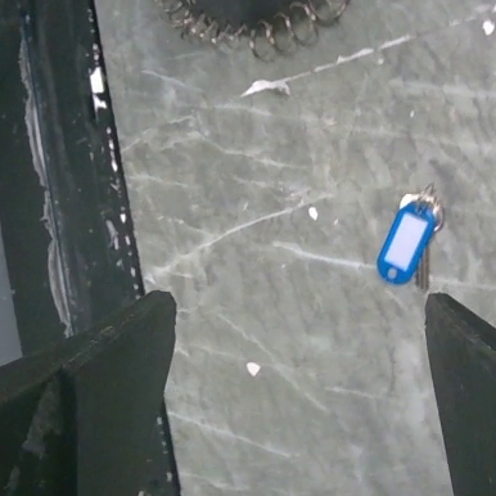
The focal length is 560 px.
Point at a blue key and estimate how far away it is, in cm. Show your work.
Location: (411, 225)
Endpoints: (388, 282), (423, 204)
Span in pixels = sqrt((423 - 388)**2 + (282 - 204)**2) = 85 px
Physical span ~ 4.8 cm
Distance = focal length * physical span / span in pixels = 560 * 4.8 / 85 = 31.6 cm
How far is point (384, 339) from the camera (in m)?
0.324
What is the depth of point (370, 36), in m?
0.325
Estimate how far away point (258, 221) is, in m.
0.353
